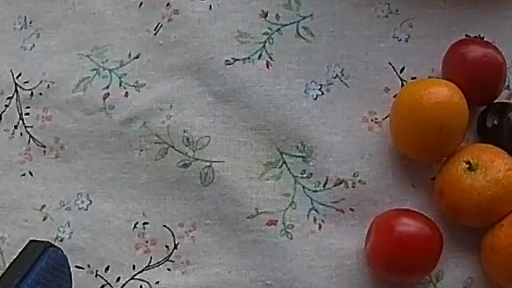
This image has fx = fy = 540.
Suppose the right side of the image were blacked out. Would the red tomato located at (x=404, y=242) be hidden? yes
After rotating the frame by 180°, which direction from the dark fruit located at (x=501, y=123), left or right, would you look to find the red tomato located at (x=404, y=242)? right
If the camera had to face the white floral-print cloth located at (x=169, y=24) squarely, which way would it rotate, left or right? left
Which half of the photo could be discarded by mistake without losing the part of the white floral-print cloth located at (x=169, y=24), right or left? right
